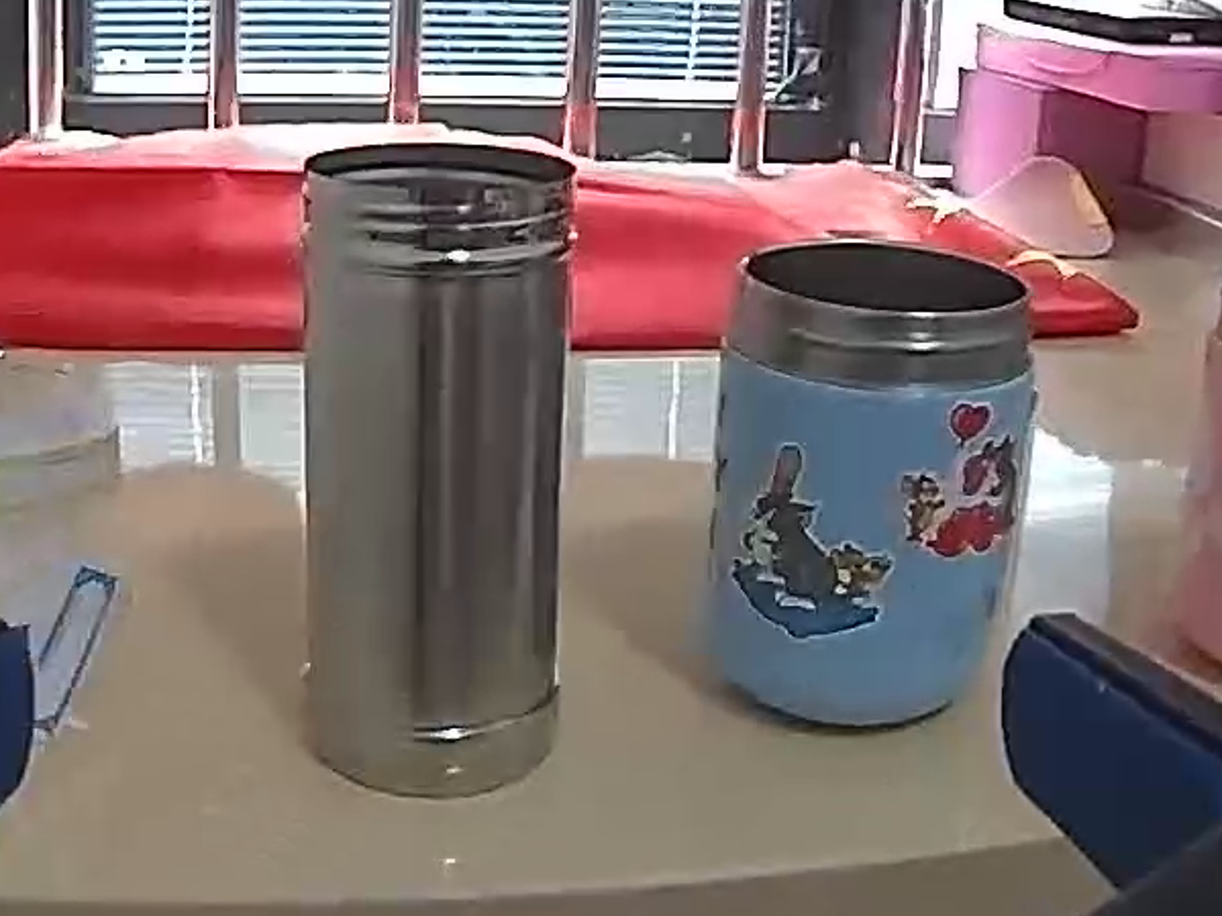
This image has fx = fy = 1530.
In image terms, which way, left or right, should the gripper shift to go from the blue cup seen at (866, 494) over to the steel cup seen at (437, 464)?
left
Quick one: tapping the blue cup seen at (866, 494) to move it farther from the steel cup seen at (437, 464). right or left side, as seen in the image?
left
